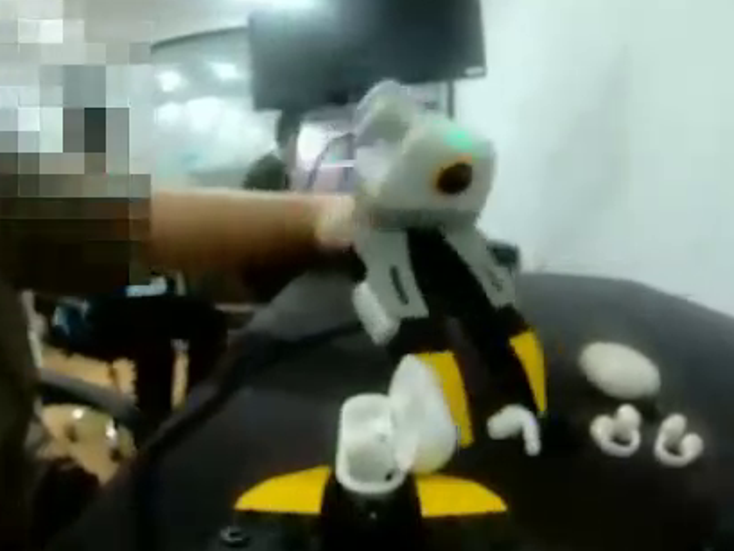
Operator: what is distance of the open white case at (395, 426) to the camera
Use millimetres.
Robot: 122 millimetres from the camera.
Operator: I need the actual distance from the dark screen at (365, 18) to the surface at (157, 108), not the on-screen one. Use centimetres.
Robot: roughly 230.4 centimetres
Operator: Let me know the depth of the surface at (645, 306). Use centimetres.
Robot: It's 45.5 centimetres away.
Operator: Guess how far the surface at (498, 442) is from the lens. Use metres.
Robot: Somewhere near 0.161 metres.
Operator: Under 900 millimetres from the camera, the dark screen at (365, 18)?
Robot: Yes
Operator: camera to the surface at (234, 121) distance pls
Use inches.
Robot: 92.7 inches from the camera.
